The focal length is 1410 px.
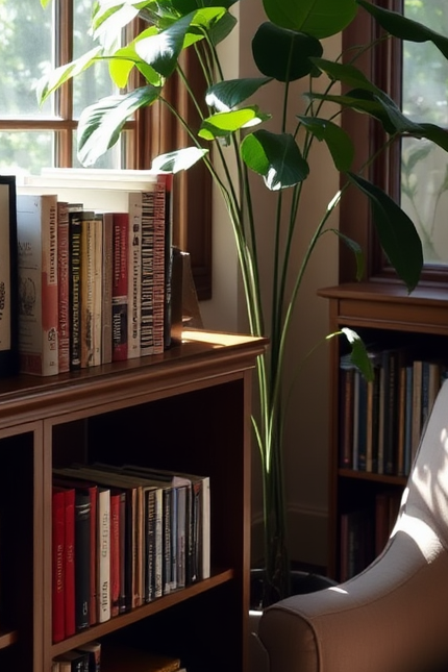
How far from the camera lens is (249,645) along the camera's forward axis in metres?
2.69

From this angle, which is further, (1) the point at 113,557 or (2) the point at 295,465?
(2) the point at 295,465

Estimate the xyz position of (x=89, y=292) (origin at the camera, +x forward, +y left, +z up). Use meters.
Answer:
(2.25, 0.22, 0.07)

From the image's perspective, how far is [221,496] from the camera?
264 centimetres

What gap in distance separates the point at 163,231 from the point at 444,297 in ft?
3.66

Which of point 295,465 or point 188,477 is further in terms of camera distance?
point 295,465

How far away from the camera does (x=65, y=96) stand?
303cm

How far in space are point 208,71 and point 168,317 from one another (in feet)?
2.47

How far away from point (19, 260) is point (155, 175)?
1.14 feet

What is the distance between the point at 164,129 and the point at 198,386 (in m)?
1.10

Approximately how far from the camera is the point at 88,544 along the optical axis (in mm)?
2269

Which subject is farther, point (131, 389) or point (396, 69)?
point (396, 69)

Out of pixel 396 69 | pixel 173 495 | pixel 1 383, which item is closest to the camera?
pixel 1 383

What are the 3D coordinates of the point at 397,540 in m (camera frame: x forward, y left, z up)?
(2.51, -0.30, -0.35)

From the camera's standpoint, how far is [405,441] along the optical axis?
3466 mm

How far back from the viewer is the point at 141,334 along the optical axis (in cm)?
239

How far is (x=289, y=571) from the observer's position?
10.0 feet

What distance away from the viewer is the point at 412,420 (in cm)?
345

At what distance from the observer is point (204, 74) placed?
3.42 m

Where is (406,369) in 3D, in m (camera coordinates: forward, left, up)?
(3.45, -0.44, -0.08)

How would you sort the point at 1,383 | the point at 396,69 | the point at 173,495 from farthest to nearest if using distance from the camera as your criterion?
1. the point at 396,69
2. the point at 173,495
3. the point at 1,383

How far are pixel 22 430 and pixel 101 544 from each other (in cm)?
33

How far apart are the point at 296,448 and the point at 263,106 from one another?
952 millimetres
